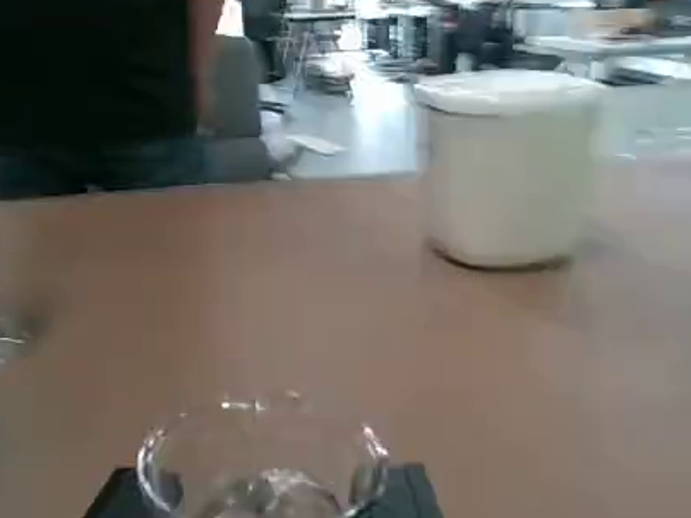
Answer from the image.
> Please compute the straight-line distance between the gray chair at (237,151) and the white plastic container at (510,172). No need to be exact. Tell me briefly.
Best guess: 1203mm.
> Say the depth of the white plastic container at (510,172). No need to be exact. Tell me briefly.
About 485mm from the camera.
